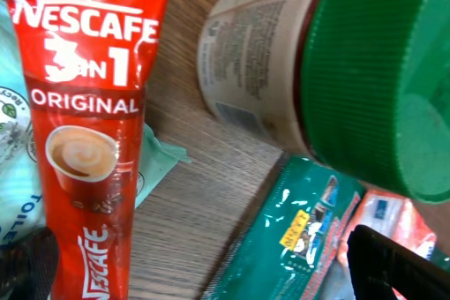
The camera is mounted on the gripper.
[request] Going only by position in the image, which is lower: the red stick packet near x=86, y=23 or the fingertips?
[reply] the fingertips
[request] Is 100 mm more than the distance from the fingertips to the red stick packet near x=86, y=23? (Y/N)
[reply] Y
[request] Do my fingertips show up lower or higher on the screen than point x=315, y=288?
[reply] higher
